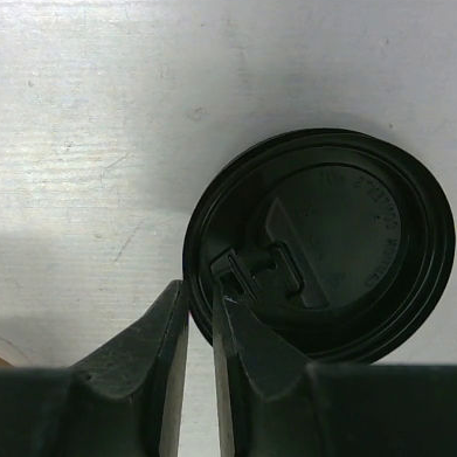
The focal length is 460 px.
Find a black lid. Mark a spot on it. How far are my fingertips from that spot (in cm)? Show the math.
Where the fingertips would meet: at (198, 291), depth ≈ 14.9 cm
Black lid: at (325, 223), depth ≈ 16.1 cm
Ahead = object depth - fingertip depth = 16.1 - 14.9 = 1.2 cm
Right of the fingertips ≈ 4.4 cm
Down from the fingertips ≈ -2.2 cm
Distance = √(ahead² + right² + down²) = √(1.2² + 4.4² + (-2.2)²) = 5.1 cm
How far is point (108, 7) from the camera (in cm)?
13.9
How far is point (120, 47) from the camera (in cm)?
14.5
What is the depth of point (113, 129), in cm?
15.8
